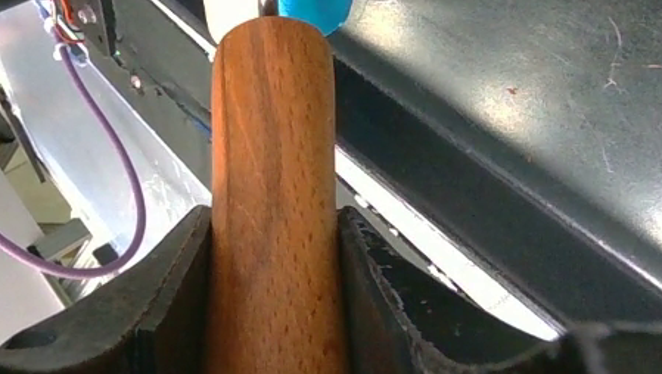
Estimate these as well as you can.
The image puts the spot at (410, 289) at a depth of 9.4cm.
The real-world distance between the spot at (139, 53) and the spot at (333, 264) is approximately 32.4cm.
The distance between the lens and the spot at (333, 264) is 12.2cm.
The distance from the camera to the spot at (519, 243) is 20.7cm.
